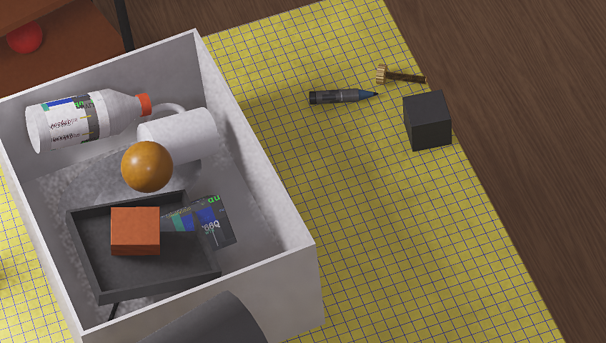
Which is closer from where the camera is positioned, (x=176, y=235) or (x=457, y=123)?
(x=176, y=235)

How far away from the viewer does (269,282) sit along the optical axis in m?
2.238

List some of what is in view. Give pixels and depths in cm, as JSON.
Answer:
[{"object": "marker", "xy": [339, 96], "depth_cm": 256.9}, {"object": "block", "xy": [427, 120], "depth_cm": 247.8}]

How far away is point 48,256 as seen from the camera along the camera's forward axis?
7.345 ft

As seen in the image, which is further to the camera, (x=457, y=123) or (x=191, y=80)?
(x=457, y=123)

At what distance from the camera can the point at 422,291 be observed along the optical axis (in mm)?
2370

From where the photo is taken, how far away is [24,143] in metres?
2.478

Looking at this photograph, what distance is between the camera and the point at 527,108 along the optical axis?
11.910 ft

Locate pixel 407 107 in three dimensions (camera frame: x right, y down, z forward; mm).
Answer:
(141, -86, 2495)

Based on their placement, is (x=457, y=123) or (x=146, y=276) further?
(x=457, y=123)

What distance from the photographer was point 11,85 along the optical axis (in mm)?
3485

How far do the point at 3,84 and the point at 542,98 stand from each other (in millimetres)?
1048

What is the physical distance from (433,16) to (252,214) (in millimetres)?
1430

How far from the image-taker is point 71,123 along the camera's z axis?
237.3cm

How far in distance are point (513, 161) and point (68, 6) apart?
35.94 inches

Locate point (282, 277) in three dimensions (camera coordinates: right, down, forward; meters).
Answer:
(-0.025, 0.129, 2.242)

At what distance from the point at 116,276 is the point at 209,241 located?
5.44 inches

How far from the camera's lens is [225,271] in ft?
7.911
